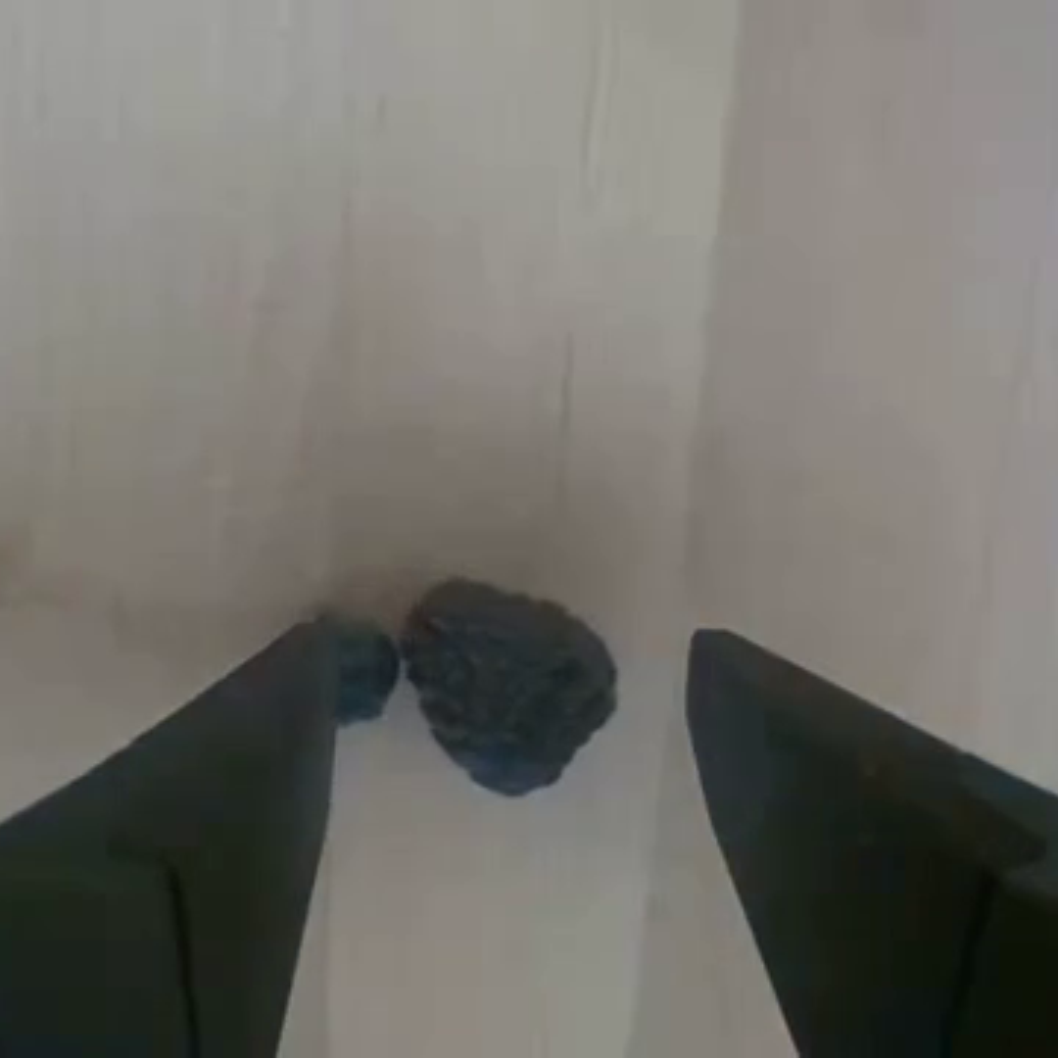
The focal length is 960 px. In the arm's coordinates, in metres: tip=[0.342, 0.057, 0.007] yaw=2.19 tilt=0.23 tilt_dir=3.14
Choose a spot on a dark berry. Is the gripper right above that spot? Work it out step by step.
Dark berry: at (509, 683)
Where the gripper would land: (505, 665)
Offset right in the image ≈ 0.000 m
Offset up in the image ≈ -0.003 m
Image right, in the arm's axes = (cos(yaw), sin(yaw)) = (cos(2.19), sin(2.19)) = (-0.580, 0.814)
Image up, in the arm's axes = (-sin(yaw), cos(yaw)) = (-0.814, -0.580)
Move = offset right × image right + offset up × image up = 0.000 × (-0.580, 0.814) + (-0.003) × (-0.814, -0.580) = (0.002, 0.002) m
Target = tip + move = (0.342, 0.057) + (0.002, 0.002) = (0.344, 0.059) m
Length of the move = √(0.002² + 0.002²) = 0.003 m
Lined up (within 0.02 m)? 0.003 < 0.02, so yes
